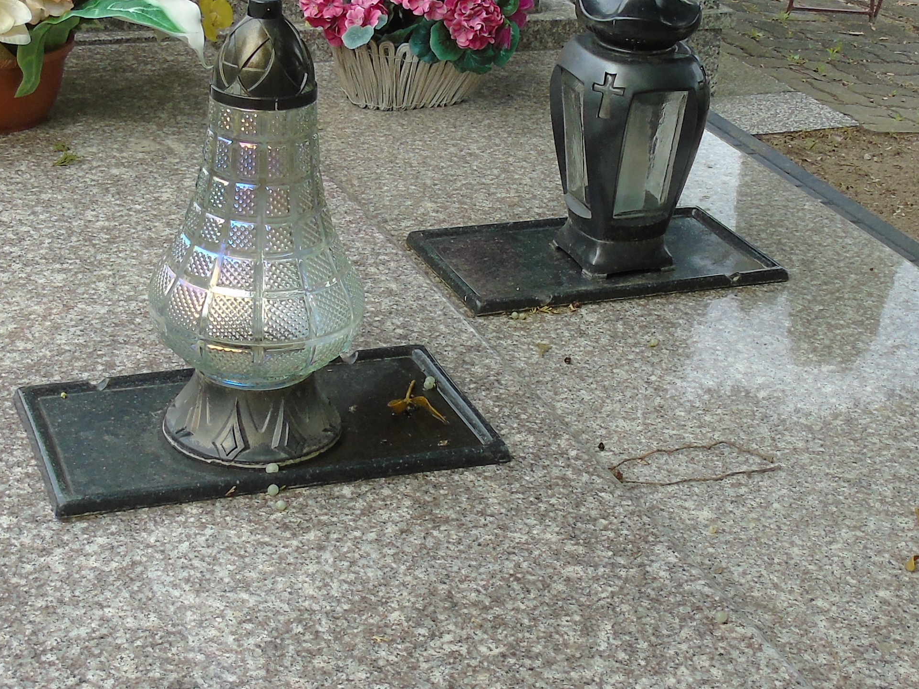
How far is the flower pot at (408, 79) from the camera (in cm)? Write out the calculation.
Endpoints: (339, 80), (484, 74)
Real size ≈ 25.7 cm
Apparent size = √((484 − 339)² + (80 − 74)²) = 145 px
Focal length ≈ 1770 px
Depth = focal length × real size / apparent size = 1770 × 25.7 / 145 = 313.7 cm
